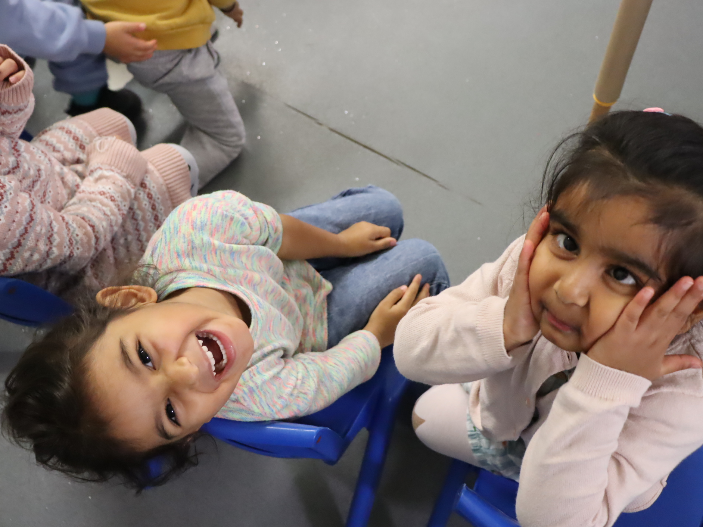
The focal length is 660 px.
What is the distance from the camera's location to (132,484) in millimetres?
998

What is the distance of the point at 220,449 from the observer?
118 centimetres

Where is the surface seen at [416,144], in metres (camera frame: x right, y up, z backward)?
(0.14, 0.26, -1.42)

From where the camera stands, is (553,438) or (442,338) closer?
(553,438)

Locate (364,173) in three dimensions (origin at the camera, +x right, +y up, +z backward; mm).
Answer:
(27, 191, -1402)

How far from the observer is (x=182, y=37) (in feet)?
4.10

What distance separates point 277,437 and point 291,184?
0.78 meters

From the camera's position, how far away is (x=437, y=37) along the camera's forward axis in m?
1.56

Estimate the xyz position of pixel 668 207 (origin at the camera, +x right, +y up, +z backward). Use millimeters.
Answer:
(243, 43, -504)

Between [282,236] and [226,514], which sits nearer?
[282,236]

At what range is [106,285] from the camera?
946 mm

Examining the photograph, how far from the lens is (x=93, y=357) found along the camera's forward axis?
0.71 metres

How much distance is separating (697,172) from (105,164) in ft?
2.70

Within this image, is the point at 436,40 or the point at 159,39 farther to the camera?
the point at 436,40

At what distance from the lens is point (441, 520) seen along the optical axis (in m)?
0.99

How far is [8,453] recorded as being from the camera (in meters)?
1.18

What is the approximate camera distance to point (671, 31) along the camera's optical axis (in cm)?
150

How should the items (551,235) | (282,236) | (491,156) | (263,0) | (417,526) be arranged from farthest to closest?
(263,0)
(491,156)
(417,526)
(282,236)
(551,235)

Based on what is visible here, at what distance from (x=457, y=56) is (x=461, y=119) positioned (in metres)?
0.19

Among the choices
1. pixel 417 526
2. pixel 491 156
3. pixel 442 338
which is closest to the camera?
pixel 442 338

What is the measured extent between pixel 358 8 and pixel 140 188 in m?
0.82

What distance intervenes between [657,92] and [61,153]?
1196 mm

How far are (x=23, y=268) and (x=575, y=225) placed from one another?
677mm
